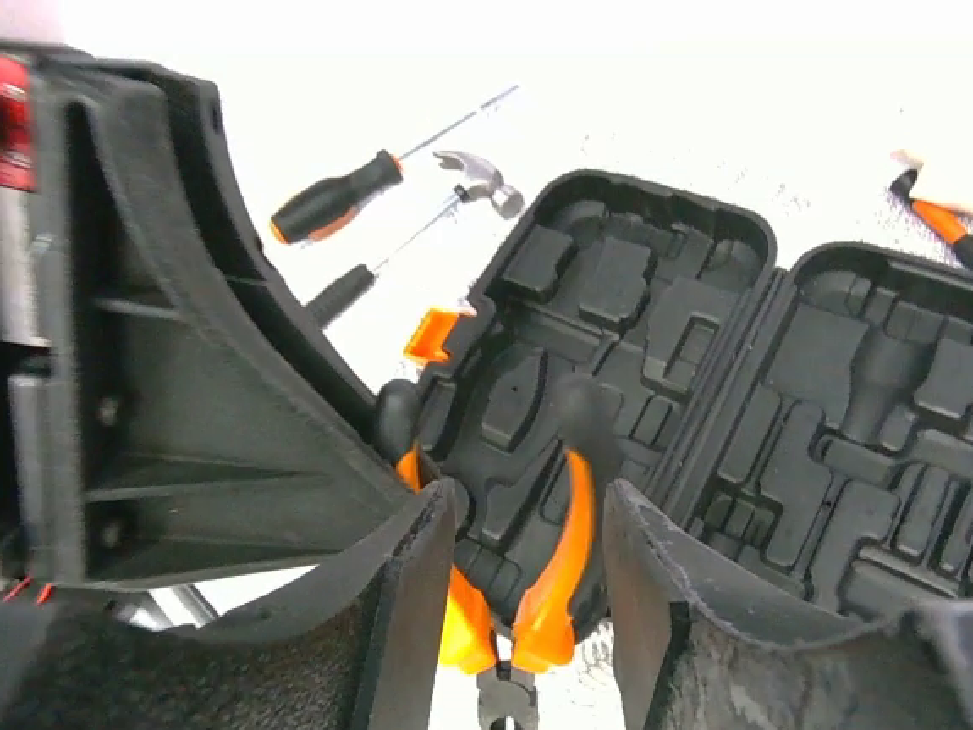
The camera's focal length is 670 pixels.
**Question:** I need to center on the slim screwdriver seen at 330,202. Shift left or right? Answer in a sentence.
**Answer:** Compared with the jaws, the slim screwdriver seen at 330,202 is off to the left.

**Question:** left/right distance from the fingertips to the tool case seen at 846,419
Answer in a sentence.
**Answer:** The left/right displacement of the tool case seen at 846,419 relative to the tool tip is 16 cm right.

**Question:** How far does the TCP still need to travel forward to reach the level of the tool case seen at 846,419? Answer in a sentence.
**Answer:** The remaining forward travel before the fingers are even with the tool case seen at 846,419 is 12 cm.

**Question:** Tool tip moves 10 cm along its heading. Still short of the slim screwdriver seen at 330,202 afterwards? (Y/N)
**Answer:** Y.

